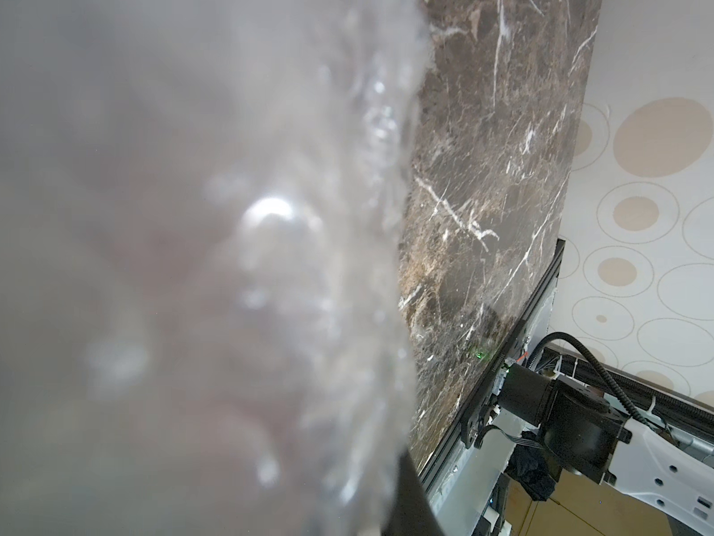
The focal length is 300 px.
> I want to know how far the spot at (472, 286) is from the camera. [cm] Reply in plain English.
The spot at (472, 286) is at a depth of 28.9 centimetres.
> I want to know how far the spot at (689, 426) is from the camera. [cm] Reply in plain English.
The spot at (689, 426) is at a depth of 55.4 centimetres.
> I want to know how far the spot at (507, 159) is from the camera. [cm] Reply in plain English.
The spot at (507, 159) is at a depth of 27.2 centimetres.
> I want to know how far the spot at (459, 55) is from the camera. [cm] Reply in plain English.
The spot at (459, 55) is at a depth of 18.0 centimetres.
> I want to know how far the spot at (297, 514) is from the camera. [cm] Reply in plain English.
The spot at (297, 514) is at a depth of 12.8 centimetres.
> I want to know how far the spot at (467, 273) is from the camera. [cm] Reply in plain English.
The spot at (467, 273) is at a depth of 27.2 centimetres.
